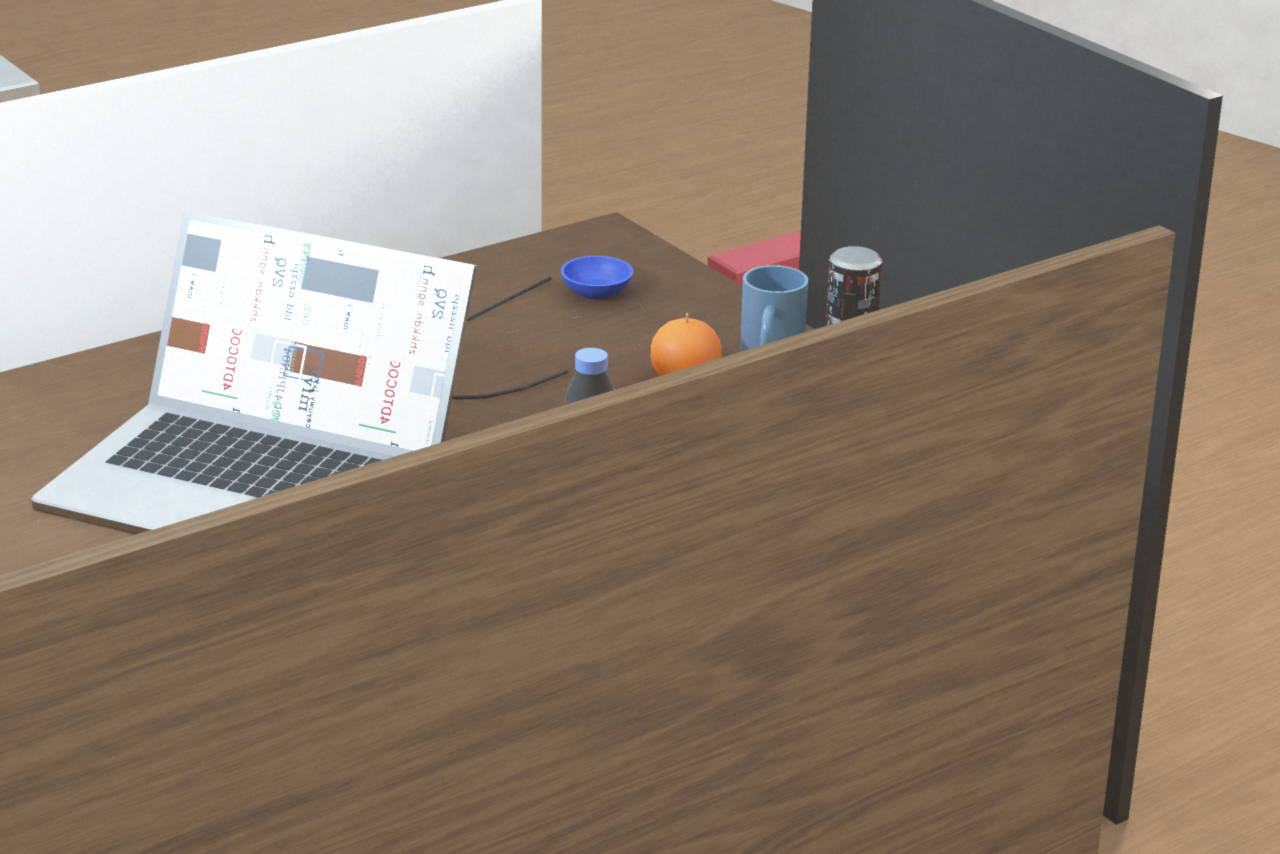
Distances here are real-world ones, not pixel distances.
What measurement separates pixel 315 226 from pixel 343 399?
0.574 metres

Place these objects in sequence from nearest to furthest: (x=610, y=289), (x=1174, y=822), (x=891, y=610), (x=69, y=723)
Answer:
(x=69, y=723)
(x=891, y=610)
(x=610, y=289)
(x=1174, y=822)

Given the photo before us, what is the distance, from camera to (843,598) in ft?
7.381

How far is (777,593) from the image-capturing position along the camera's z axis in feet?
7.210

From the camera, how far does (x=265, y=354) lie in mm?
2544

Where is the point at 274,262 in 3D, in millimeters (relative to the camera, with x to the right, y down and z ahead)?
(-359, -162, 2543)

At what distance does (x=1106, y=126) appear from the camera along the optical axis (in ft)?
9.038

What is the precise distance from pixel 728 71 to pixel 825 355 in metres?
3.224

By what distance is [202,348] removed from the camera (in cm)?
256.7

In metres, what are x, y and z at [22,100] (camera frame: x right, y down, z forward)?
(-0.662, -0.350, 2.776)

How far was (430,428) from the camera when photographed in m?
2.484

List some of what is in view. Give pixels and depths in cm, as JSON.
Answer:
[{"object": "mug", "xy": [772, 305], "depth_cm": 263.3}]

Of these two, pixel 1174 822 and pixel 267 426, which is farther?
pixel 1174 822

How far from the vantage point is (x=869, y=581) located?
226.1 cm

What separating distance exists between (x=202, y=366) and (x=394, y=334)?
0.689ft

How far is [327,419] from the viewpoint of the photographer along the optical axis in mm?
2520

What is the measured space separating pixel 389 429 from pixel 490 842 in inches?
20.60

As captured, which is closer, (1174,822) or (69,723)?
(69,723)
